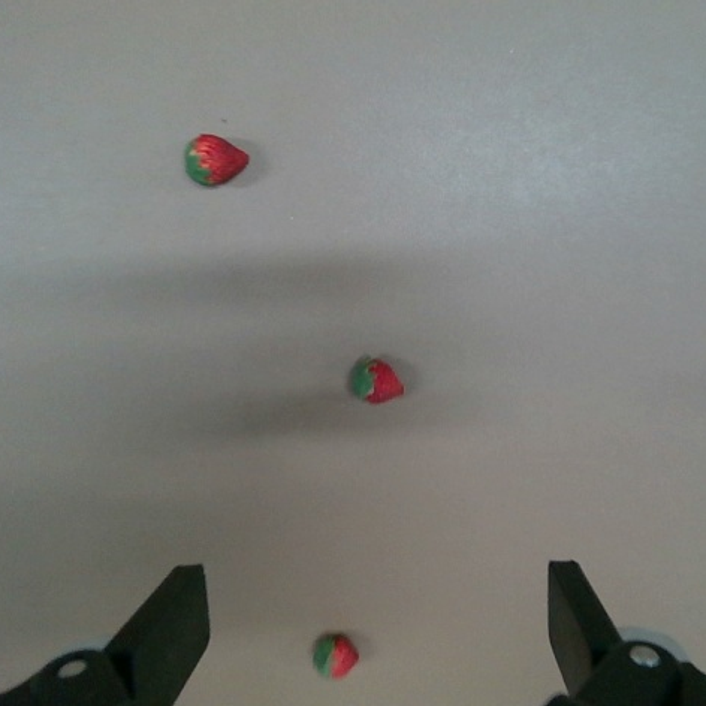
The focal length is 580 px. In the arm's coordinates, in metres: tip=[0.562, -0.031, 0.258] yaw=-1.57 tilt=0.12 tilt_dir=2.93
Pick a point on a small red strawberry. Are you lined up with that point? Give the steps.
Small red strawberry: at (214, 160)
Spot straight below the gripper: (407, 360)
Gap right in the image ≈ -0.118 m
Gap up in the image ≈ 0.136 m
Image right, in the arm's axes = (cos(yaw), sin(yaw)) = (cos(-1.57), sin(-1.57)) = (0.001, -1.000)
Image up, in the arm's axes = (-sin(yaw), cos(yaw)) = (1.000, 0.001)
Move = gap right * image right + gap up * image up = -0.118 * (0.001, -1.000) + 0.136 * (1.000, 0.001) = (0.136, 0.118) m
Goal = tip + move = (0.562, -0.031) + (0.136, 0.118) = (0.698, 0.087) m
Length of the move = sqrt(0.136^2 + 0.118^2) = 0.180 m
Lined up (within 0.02 m)? 0.180 >= 0.02, so no
